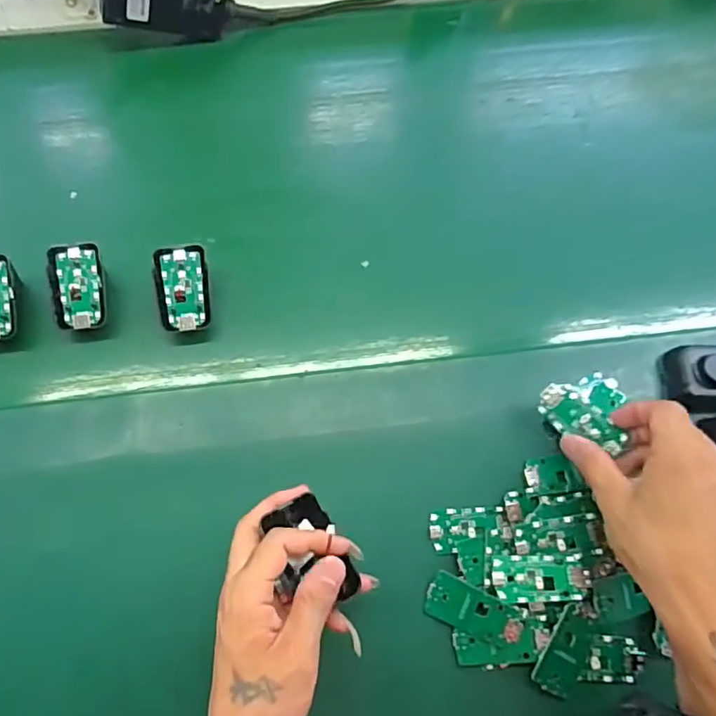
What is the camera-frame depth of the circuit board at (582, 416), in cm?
40.2
